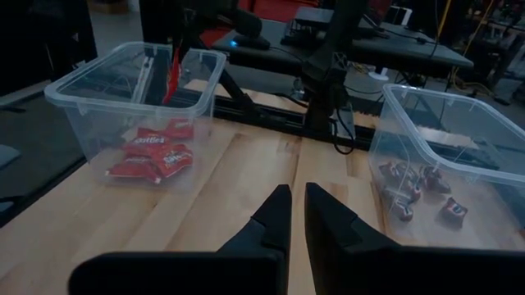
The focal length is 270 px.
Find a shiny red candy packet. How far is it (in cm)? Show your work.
Location: (179, 129)
Endpoints: (165, 129), (193, 129)
Size in the image = 193 - 165 = 28 px
Actual size ≈ 3.5 cm
Depth = focal length × actual size / size in the image = 270 × 3.5 / 28 = 33.8 cm
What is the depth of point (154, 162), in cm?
38.1
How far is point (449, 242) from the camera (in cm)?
38.4
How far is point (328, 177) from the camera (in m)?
0.481
